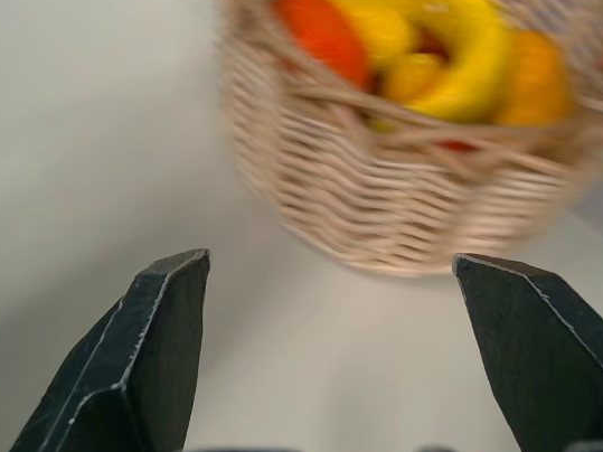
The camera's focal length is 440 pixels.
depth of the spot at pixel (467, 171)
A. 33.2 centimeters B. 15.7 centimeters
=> B
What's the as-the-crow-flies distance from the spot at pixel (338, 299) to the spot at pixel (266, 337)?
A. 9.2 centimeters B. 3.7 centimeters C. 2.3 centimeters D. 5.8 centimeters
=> B
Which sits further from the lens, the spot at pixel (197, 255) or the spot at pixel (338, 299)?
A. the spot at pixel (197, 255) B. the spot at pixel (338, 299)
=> B
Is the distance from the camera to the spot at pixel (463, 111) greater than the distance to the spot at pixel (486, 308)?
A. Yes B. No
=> A
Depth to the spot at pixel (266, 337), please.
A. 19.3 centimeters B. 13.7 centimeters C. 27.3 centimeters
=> A
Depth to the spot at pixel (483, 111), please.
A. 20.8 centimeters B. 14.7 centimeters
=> A
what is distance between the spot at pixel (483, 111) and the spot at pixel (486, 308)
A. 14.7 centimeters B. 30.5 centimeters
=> A
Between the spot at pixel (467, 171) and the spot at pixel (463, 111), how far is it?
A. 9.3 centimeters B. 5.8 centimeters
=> B
